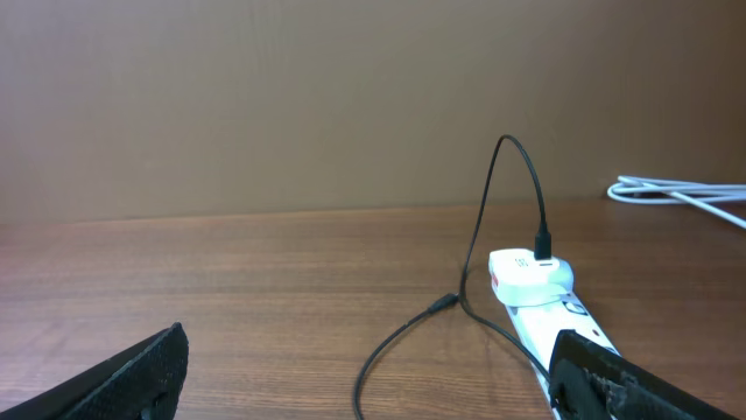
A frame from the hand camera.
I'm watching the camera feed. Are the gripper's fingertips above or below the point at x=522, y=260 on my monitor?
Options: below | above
below
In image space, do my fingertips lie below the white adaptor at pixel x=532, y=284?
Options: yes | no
yes
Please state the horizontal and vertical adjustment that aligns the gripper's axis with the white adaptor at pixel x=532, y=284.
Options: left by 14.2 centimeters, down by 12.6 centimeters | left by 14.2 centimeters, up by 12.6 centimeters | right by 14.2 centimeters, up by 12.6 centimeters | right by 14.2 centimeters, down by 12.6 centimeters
right by 14.2 centimeters, down by 12.6 centimeters
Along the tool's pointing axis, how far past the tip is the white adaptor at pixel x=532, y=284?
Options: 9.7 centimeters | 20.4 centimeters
20.4 centimeters
